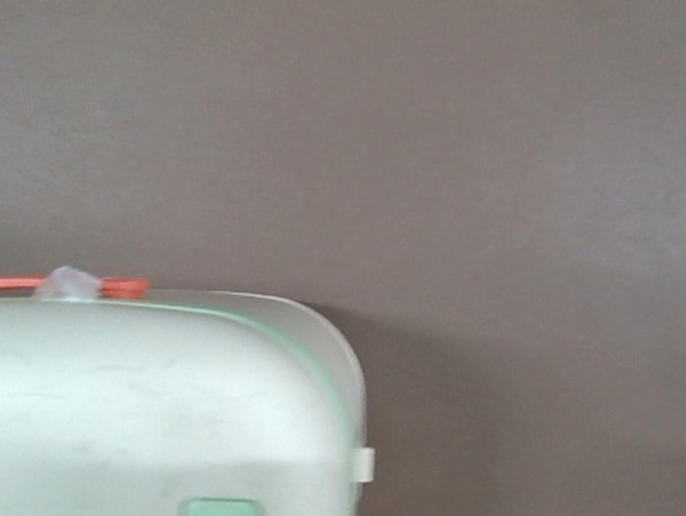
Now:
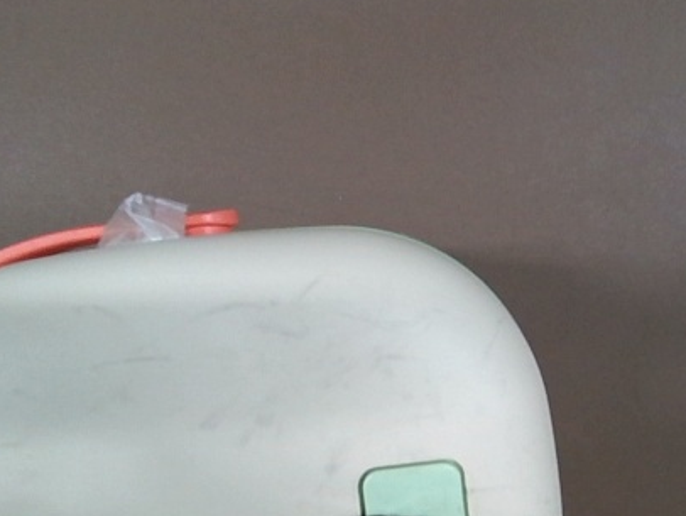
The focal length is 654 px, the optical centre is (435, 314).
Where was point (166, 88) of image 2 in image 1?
[135, 141]
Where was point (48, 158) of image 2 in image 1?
[25, 182]
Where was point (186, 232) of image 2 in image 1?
[101, 295]
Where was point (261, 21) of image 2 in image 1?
[222, 98]
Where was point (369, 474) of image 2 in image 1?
[190, 502]
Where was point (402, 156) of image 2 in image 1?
[324, 228]
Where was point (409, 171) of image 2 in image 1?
[327, 242]
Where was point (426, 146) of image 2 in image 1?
[345, 223]
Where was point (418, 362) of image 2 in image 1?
[240, 426]
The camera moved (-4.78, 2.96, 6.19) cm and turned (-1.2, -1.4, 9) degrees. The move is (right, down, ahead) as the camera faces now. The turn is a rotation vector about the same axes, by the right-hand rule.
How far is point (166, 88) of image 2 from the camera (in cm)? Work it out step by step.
Same point in image 1: (135, 141)
Lens distortion: small
Without the rotation = (135, 141) rotated by (1.2, 1.4, -9) degrees = (128, 176)
Shift in y = 176 - 88 = 88 px
Pixels from centre = 176 - 314 = -138 px
Depth = (focal length * move down - pixels from centre * move ahead) / shift = (654 * 2.96 - (-138) * 6.19) / 88 = (1935.84 - (-854.22)) / 88 = 2790.06 / 88 = 31.7 cm
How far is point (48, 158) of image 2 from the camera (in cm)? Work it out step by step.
Same point in image 1: (25, 182)
Lens distortion: small
Without the rotation = (25, 182) rotated by (1.2, 1.4, -9) degrees = (29, 234)
Shift in y = 234 - 158 = 76 px
Pixels from centre = 234 - 314 = -80 px
Depth = (focal length * move down - pixels from centre * move ahead) / shift = (654 * 2.96 - (-80) * 6.19) / 76 = (1935.84 - (-495.2)) / 76 = 2431.04 / 76 = 32.0 cm
